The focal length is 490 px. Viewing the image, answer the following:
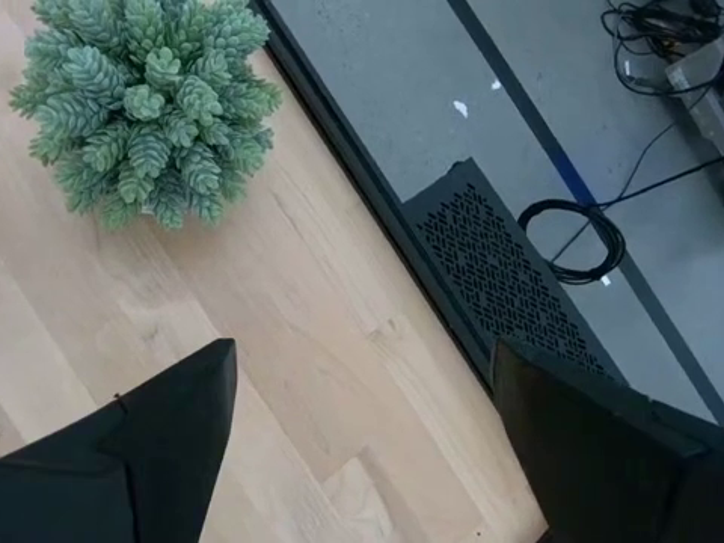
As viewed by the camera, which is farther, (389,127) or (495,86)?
(495,86)

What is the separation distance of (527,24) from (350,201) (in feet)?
5.427

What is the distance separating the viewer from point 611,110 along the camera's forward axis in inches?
71.35

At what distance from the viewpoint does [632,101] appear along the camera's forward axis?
186.2 cm

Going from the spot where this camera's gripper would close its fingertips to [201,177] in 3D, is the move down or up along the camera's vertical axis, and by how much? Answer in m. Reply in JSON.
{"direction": "up", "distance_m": 0.071}

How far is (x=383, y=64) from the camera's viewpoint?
58.31 inches

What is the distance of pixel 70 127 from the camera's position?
8.91 inches

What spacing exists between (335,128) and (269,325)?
16.9cm

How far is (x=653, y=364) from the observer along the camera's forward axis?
168.6 cm

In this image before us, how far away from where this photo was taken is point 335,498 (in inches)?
14.33

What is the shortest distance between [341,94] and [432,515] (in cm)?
123.9

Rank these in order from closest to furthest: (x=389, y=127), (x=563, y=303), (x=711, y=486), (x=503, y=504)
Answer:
1. (x=711, y=486)
2. (x=503, y=504)
3. (x=563, y=303)
4. (x=389, y=127)

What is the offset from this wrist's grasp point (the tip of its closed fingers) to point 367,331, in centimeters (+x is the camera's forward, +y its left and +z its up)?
(28.7, -0.3, -2.9)

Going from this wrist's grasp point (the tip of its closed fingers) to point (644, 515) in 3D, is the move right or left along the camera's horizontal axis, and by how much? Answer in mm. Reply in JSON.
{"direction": "right", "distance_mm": 36}

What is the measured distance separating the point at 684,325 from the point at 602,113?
2.564 ft

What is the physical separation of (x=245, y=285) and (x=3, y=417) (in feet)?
0.590

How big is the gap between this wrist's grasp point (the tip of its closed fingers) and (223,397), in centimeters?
3.3

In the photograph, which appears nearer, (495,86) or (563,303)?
(563,303)

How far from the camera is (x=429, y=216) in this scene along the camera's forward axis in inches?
30.14

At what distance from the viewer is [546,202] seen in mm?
1365

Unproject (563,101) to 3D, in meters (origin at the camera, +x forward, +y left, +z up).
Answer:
(1.734, -0.682, 0.580)

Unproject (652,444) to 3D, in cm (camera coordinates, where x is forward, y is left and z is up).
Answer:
(6.5, -3.6, -2.2)

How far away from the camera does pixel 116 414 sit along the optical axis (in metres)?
0.066

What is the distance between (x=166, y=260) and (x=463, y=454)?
0.284 meters

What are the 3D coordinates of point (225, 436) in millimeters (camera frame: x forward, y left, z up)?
(94, 27, -33)

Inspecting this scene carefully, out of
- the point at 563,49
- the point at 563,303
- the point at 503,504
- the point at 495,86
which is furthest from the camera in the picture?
the point at 563,49
